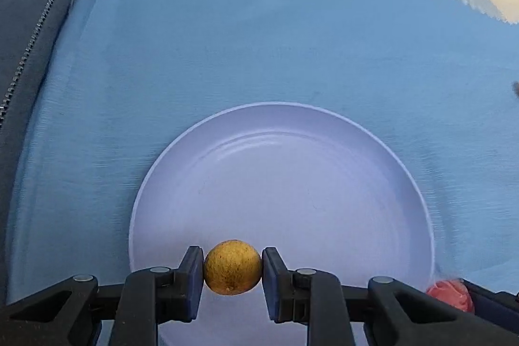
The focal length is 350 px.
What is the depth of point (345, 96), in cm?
29.9
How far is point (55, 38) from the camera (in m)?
0.32
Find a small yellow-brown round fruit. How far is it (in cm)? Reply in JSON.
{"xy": [232, 262], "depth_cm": 13.1}
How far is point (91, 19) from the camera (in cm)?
33.6
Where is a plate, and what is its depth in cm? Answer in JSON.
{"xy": [295, 179], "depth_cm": 25.1}
